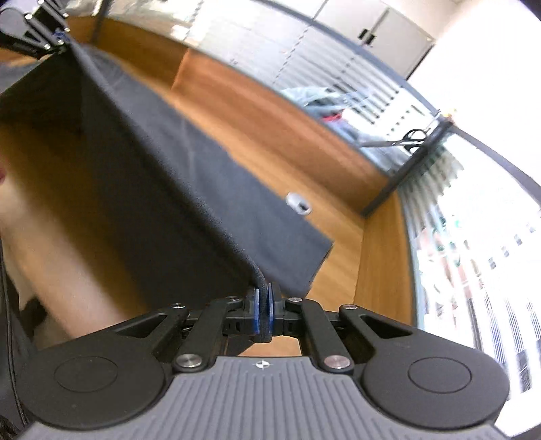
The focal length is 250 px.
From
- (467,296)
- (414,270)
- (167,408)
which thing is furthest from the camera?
(414,270)

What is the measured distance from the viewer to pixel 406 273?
0.325 meters

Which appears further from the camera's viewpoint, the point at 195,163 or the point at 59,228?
the point at 195,163

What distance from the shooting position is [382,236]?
18.90 inches

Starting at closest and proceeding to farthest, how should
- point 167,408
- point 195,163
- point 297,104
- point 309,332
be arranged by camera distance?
1. point 167,408
2. point 309,332
3. point 195,163
4. point 297,104

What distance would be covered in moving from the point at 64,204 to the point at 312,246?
0.418 m

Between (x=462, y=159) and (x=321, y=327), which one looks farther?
(x=462, y=159)

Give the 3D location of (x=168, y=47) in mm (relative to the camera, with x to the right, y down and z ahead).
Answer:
(-281, -540, 565)

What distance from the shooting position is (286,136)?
626 mm

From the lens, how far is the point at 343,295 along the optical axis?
416mm

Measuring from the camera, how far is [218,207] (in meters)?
0.397

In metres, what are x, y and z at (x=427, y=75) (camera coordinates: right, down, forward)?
(1.435, -1.321, 1.511)

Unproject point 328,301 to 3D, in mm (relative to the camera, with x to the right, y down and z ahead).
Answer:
(109, 121, 391)

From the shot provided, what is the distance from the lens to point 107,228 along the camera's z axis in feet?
0.941

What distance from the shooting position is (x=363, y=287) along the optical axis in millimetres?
420

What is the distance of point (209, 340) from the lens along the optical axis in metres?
0.066

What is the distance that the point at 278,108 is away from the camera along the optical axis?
59.2 centimetres

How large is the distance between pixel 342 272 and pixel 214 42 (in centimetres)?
67.3

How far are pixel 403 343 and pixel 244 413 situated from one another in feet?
0.157

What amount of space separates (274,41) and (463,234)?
1.982 ft

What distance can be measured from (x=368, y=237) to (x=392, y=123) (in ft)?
0.985

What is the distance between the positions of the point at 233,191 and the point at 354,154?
0.345 m
